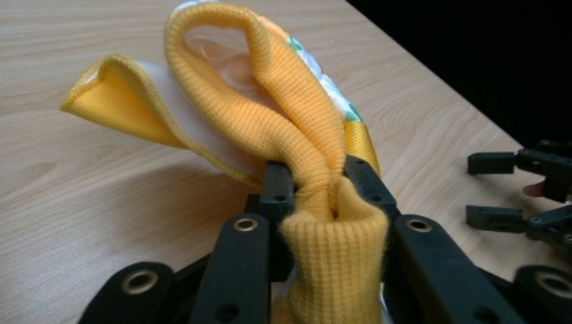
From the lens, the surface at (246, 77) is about 4.1 inches away.
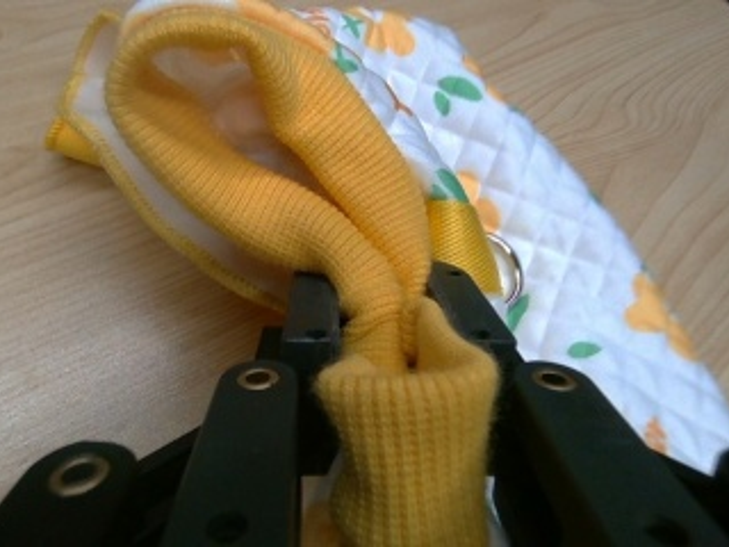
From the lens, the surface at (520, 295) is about 5.5 inches away.
